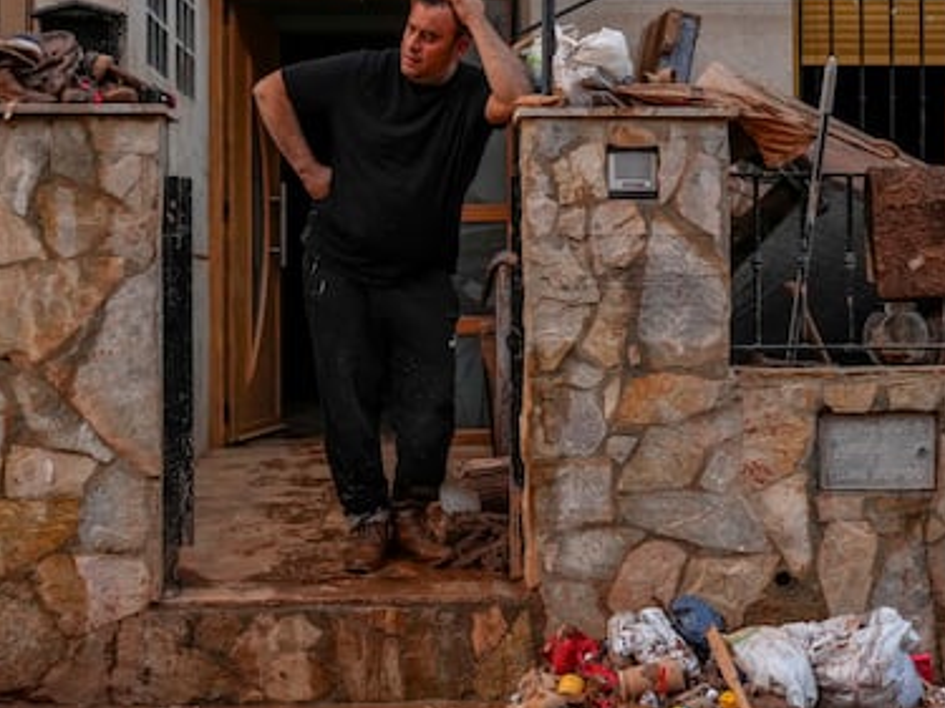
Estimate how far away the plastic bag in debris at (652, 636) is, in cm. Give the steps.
Edges: (604, 641), (695, 655)
Actual size ≈ 29.8 cm
Size in pixels = √((695 − 604)² + (655 − 641)²) = 92 px
Focal length ≈ 1830 px
Depth = focal length × actual size ÷ size in pixels = 1830 × 29.8 ÷ 92 = 592.8 cm
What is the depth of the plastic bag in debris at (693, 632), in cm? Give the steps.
Edges: (668, 604), (710, 657)
Actual size ≈ 22.4 cm
Size in pixels = √((710 − 668)² + (657 − 604)²) = 68 px
Depth = focal length × actual size ÷ size in pixels = 1830 × 22.4 ÷ 68 = 602.8 cm
